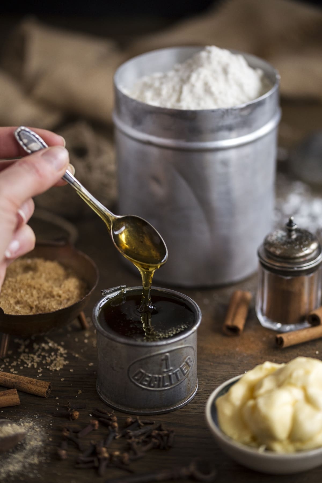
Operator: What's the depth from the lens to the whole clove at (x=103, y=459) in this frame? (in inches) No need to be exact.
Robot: The depth is 18 inches.
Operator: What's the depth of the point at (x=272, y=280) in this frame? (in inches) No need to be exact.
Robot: The depth is 22 inches.
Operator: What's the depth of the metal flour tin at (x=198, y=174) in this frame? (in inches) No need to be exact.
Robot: The depth is 23 inches.
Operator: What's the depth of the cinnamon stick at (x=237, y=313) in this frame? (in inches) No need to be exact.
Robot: The depth is 23 inches.
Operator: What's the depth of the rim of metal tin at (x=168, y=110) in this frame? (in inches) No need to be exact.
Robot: The depth is 22 inches.
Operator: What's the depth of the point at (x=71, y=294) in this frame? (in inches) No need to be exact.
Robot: The depth is 22 inches.
